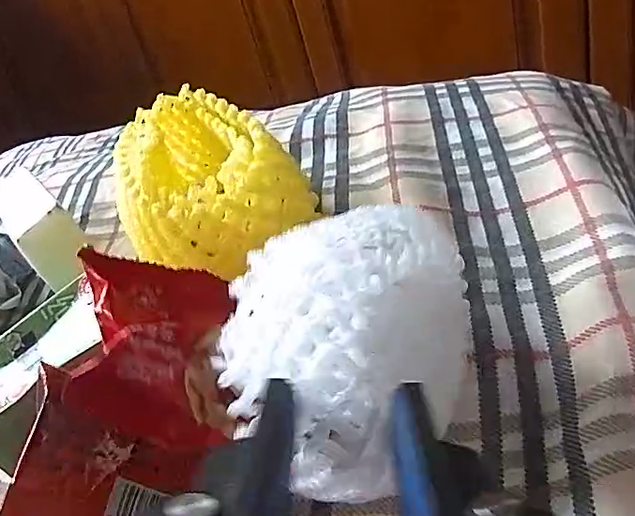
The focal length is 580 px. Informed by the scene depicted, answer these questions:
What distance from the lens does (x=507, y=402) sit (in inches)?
6.40

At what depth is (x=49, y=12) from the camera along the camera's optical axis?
110.4 centimetres

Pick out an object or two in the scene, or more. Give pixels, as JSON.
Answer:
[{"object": "yellow net", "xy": [204, 187]}, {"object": "white foam net", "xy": [355, 327]}]

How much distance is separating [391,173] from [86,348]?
0.498 feet

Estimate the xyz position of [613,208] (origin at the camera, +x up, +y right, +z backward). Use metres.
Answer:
(0.019, 0.114, -0.201)

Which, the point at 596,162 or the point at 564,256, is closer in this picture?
the point at 564,256

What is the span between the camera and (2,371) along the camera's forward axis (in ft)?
0.665

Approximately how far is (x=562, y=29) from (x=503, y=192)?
56.5cm

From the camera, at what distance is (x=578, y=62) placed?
0.690m

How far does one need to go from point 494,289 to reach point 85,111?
130.2 centimetres

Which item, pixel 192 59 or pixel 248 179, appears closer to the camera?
pixel 248 179

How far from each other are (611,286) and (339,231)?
9.9 centimetres

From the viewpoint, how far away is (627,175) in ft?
0.792

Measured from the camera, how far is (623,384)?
0.147 metres

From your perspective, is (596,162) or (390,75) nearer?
(596,162)

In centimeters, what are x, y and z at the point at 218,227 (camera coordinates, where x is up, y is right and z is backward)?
(1.0, -3.4, -19.6)

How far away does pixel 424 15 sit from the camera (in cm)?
75.6

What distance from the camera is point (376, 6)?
779 mm
